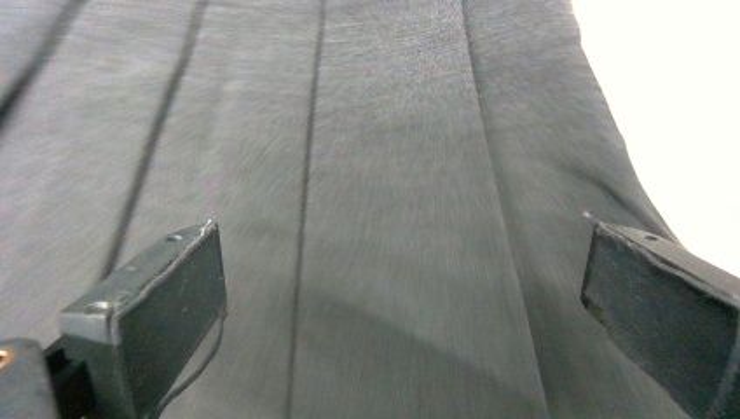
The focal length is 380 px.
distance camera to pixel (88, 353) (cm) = 5.7
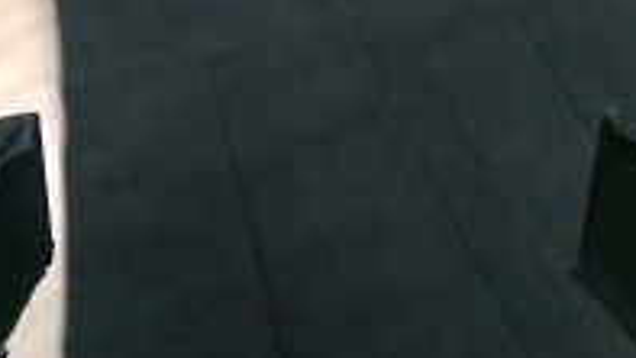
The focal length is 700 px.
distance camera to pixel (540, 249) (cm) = 19.9
